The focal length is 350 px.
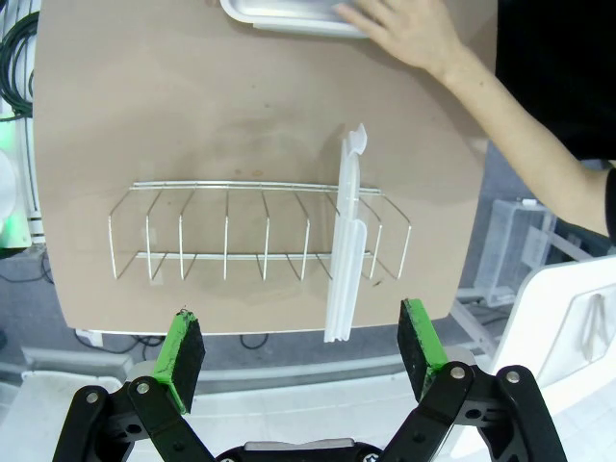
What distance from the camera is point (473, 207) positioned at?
1.486ft

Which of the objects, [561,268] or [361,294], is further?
[561,268]

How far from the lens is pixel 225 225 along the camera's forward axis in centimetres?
39.8

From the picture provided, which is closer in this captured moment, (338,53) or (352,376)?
(338,53)

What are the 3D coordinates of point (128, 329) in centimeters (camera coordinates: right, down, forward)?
(-25.7, 12.9, 43.0)

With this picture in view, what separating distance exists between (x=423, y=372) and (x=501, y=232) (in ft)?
5.42

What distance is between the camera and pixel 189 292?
1.406 feet

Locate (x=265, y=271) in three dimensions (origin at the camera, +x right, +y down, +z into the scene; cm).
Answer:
(-5.9, 4.3, 43.0)

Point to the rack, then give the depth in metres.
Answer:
[222, 236], 0.413 metres

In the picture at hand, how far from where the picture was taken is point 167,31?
32.4cm

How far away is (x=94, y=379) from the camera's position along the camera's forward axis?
1444 millimetres

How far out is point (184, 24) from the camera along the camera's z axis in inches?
12.81

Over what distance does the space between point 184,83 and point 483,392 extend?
39.2cm

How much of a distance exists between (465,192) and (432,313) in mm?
188

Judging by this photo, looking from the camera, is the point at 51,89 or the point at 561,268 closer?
the point at 51,89

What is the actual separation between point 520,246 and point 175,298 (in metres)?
1.76

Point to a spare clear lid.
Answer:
[346, 250]

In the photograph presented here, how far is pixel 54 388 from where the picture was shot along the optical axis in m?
1.32

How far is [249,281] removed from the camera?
0.44m
